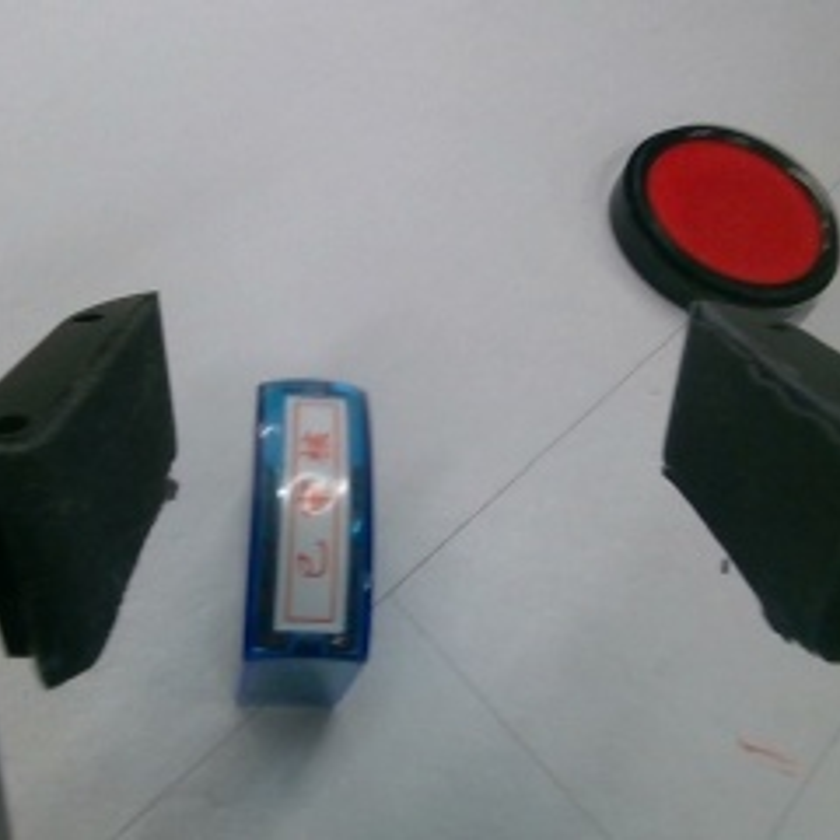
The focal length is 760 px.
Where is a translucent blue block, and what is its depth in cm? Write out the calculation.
Pixel: (306, 638)
Edge pixels: (252, 540), (371, 547)
Span in pixels = sqrt((371 - 252)^2 + (547 - 540)^2) = 119 px
Actual span: about 1.8 cm
Distance from the camera = focal length * actual span / span in pixels = 760 * 1.8 / 119 = 11.5 cm
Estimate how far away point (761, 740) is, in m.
0.169
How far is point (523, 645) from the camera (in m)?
0.170
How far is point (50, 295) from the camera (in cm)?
19.1
